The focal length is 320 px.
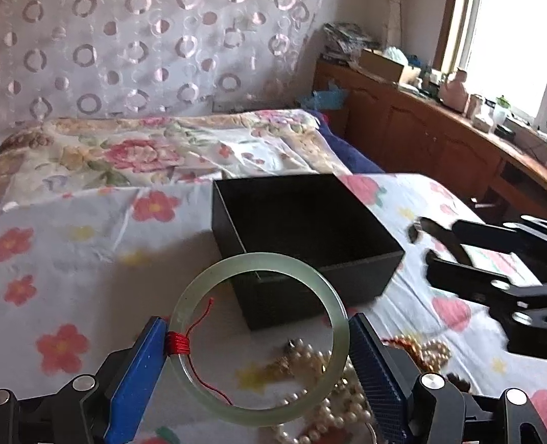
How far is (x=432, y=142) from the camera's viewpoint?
1.406 m

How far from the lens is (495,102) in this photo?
4.282 ft

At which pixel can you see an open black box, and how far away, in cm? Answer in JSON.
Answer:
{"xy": [289, 203], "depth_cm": 31.3}

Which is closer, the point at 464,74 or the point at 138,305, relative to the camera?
the point at 138,305

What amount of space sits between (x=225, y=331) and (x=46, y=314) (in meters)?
0.147

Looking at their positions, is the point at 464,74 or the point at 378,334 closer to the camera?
the point at 378,334

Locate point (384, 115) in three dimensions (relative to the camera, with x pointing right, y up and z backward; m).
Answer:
(0.642, 0.616, -1.659)

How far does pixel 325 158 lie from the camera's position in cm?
113.9

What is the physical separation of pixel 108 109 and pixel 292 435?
2049 millimetres

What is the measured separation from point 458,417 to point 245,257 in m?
0.097

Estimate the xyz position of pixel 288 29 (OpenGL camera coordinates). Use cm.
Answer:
(11.7, 130.4, -183.7)

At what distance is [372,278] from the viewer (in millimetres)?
235

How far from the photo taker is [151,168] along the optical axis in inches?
35.64

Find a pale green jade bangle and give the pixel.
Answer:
(202, 397)

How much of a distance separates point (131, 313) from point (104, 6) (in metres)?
1.909

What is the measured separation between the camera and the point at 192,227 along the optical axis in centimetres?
30.8

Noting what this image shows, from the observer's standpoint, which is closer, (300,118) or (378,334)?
(378,334)

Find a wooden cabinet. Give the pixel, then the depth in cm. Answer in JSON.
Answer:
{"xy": [437, 131], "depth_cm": 136.3}

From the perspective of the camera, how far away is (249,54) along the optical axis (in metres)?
1.866

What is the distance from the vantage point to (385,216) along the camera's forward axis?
1.258 feet
